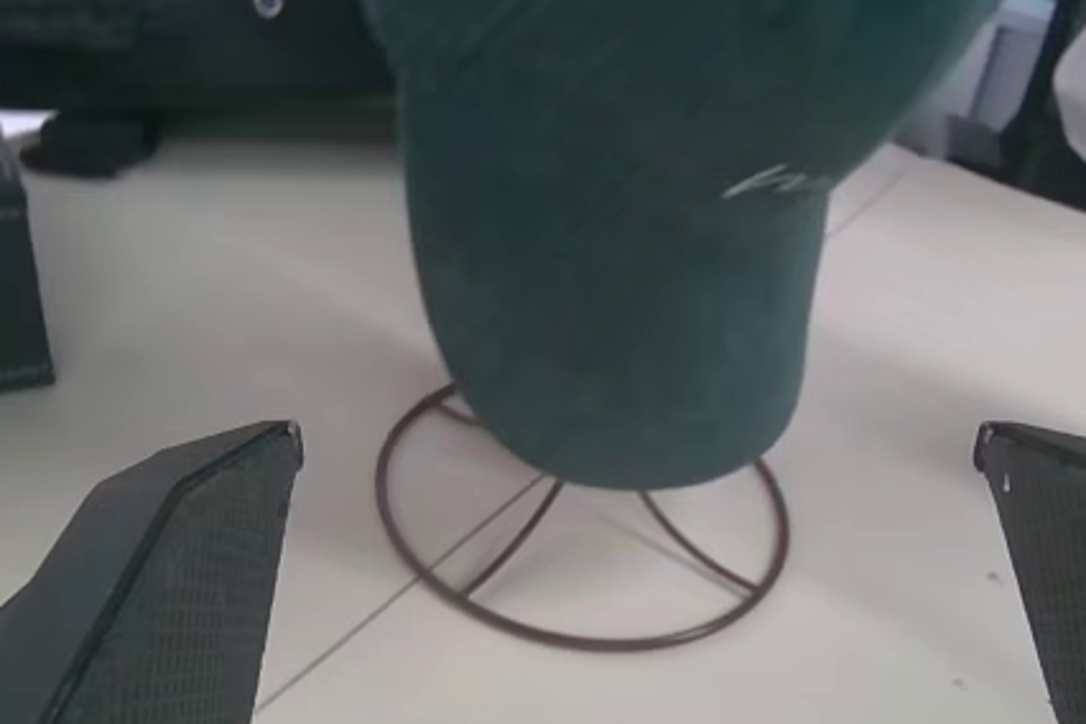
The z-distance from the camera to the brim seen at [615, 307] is 254 millimetres.
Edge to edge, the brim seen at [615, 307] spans 119 millimetres.
